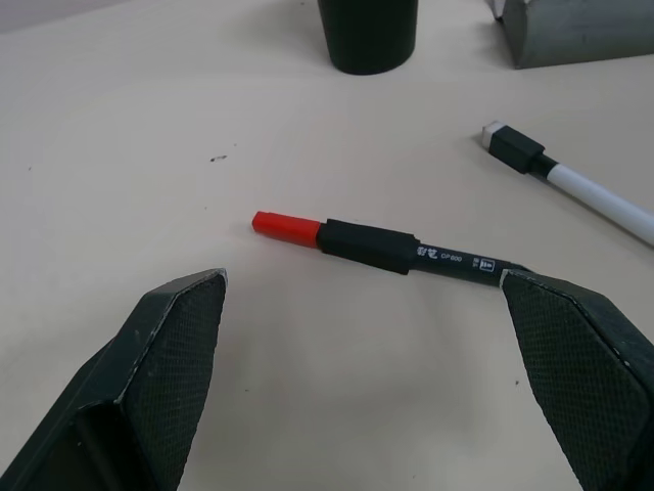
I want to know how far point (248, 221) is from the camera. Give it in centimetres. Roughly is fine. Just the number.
20

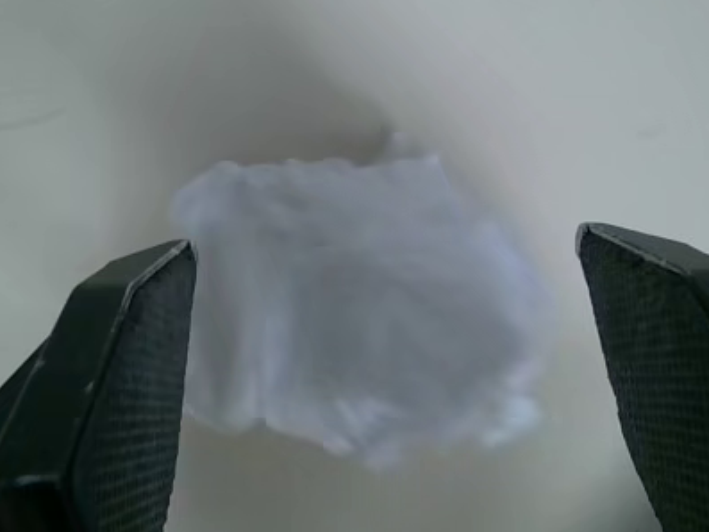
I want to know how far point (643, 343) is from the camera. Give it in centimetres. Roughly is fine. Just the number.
8

